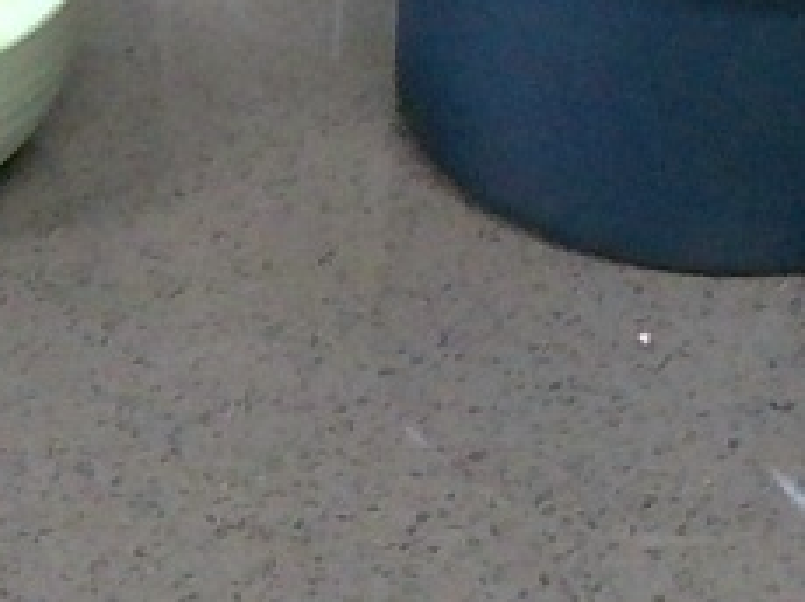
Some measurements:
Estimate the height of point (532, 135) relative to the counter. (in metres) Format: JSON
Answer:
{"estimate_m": 0.031}
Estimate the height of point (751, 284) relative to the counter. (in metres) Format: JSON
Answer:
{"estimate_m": 0.000}
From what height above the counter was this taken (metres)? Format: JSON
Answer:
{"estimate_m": 0.210}
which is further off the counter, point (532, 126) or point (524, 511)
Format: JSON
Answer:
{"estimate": "point (532, 126)"}
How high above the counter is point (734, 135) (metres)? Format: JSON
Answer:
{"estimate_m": 0.043}
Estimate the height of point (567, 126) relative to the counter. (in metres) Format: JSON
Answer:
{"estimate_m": 0.036}
